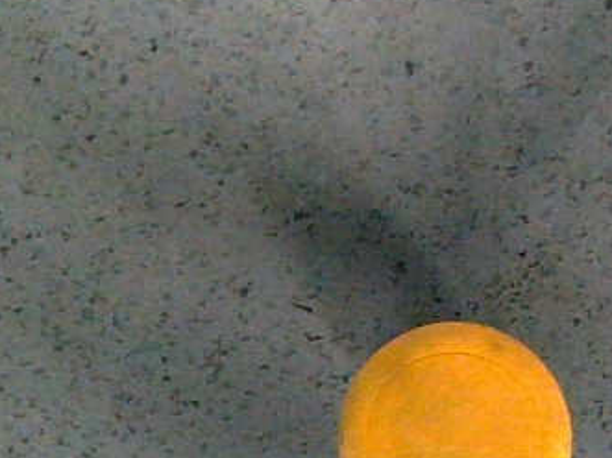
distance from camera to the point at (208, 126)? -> 208 mm
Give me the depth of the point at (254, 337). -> 194 mm
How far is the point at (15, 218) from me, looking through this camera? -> 212 mm
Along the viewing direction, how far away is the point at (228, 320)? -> 197 mm
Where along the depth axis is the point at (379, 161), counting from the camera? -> 198 mm
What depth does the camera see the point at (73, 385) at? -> 201 mm
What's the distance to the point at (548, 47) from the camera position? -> 195 mm
